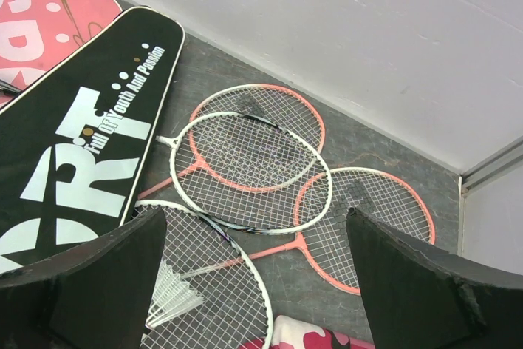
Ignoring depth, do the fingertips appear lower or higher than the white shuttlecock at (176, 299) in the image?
Higher.
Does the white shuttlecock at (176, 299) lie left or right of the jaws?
Left.
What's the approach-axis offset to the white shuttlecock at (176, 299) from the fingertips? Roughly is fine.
About 2 centimeters.
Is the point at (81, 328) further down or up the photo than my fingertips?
Down.
